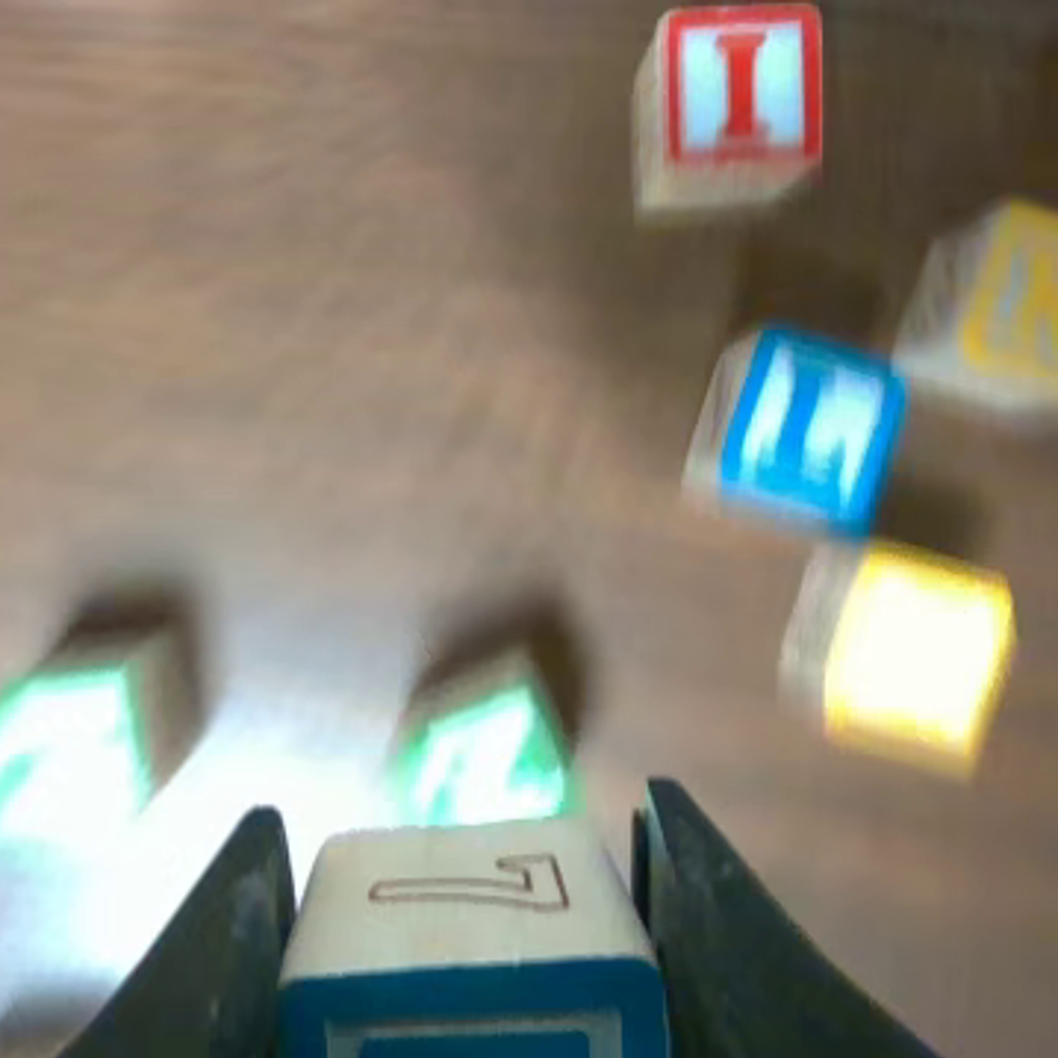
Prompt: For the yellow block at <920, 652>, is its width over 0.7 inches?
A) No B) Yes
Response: B

